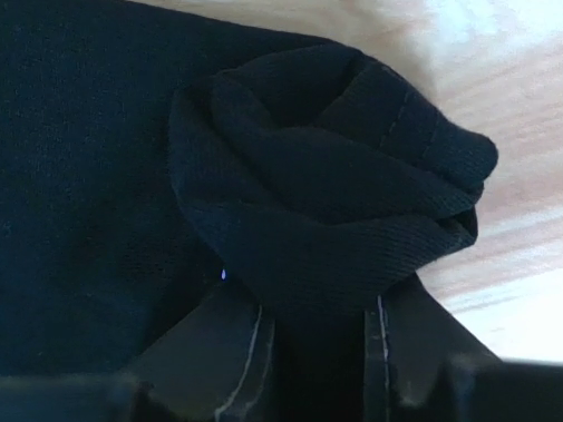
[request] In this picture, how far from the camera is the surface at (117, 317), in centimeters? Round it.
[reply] The camera is 16 centimeters from the surface at (117, 317).
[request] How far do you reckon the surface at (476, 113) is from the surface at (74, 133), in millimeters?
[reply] They're about 82 millimeters apart.
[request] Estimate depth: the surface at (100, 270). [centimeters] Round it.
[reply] The surface at (100, 270) sits about 16 centimeters away.
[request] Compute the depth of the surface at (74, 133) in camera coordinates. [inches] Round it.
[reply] 6 inches or so.
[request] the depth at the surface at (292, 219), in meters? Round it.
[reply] The camera is 0.12 meters from the surface at (292, 219).
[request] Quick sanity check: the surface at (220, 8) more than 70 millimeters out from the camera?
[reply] yes
